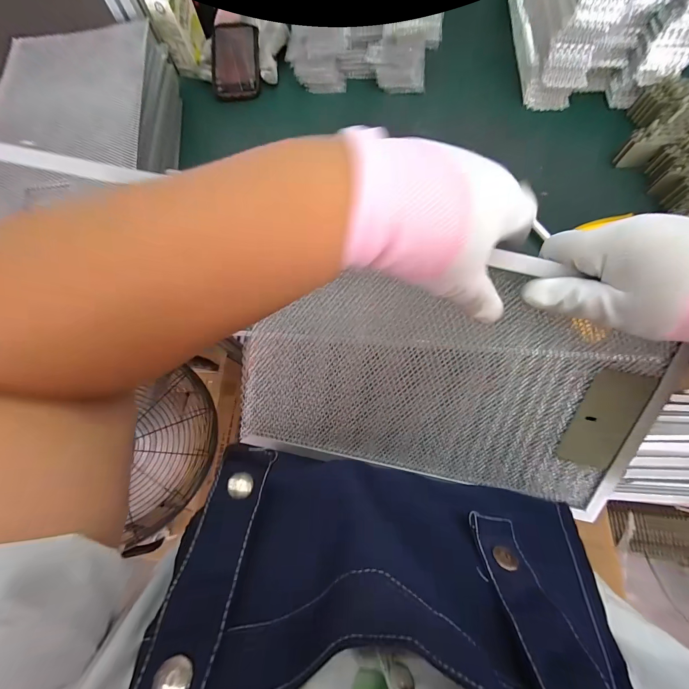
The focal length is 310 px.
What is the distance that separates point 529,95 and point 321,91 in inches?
13.81

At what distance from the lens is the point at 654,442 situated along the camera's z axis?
1.464 feet

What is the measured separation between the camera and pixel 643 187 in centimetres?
46.3

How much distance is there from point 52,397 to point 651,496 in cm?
74.6

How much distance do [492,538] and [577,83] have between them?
0.65m

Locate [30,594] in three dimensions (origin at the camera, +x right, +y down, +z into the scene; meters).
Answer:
(-0.112, 0.089, 0.111)

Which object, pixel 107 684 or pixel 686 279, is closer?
pixel 107 684

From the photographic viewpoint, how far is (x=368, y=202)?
0.12m

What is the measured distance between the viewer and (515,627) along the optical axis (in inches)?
5.80

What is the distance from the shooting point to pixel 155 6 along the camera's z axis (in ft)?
1.59

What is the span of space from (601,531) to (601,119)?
68.0cm

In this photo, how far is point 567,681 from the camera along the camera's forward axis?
131 millimetres

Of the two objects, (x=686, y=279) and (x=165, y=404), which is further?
(x=165, y=404)

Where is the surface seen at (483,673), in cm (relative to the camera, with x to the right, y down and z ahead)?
(6.0, 14.3, 13.5)

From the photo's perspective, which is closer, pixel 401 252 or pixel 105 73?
pixel 401 252

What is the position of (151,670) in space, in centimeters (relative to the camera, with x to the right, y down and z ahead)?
(-7.9, 13.3, 12.6)

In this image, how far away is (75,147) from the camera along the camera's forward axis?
447 millimetres

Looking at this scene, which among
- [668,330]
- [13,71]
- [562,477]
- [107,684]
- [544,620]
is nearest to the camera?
[107,684]

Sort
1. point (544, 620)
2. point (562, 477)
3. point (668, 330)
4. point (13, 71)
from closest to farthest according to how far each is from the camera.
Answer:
point (544, 620) → point (668, 330) → point (562, 477) → point (13, 71)

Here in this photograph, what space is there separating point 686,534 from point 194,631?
0.83 metres

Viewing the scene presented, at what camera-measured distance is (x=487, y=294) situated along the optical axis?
0.19 meters

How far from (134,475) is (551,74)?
3.351 feet

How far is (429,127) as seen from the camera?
1.748ft
